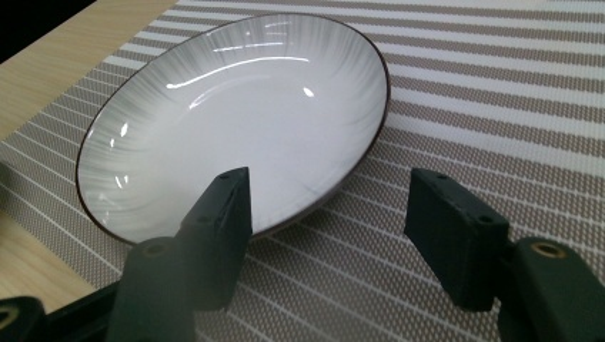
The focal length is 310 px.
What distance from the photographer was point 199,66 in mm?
236

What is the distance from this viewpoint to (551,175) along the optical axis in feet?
0.467

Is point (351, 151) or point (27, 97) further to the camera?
point (27, 97)

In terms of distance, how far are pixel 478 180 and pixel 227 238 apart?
13.1 cm

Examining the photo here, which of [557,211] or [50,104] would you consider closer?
[557,211]

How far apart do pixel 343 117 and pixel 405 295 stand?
0.099 meters

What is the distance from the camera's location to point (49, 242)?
0.185 metres

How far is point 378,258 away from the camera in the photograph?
5.40 inches

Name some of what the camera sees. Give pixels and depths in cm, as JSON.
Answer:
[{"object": "striped mat", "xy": [498, 107], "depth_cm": 17.2}, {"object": "shallow dish", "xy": [236, 118], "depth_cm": 20.7}]

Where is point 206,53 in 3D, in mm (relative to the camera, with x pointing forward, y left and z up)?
(236, 73, 89)

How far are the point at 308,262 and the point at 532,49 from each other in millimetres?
192

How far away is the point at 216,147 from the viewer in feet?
0.639

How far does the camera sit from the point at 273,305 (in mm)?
136

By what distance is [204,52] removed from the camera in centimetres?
23.5

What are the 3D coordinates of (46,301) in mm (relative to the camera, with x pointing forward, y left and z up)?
(162, 134, -69)

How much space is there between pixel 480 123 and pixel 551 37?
0.089m

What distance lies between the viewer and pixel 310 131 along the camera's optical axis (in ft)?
0.600

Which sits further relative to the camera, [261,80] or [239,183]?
[261,80]
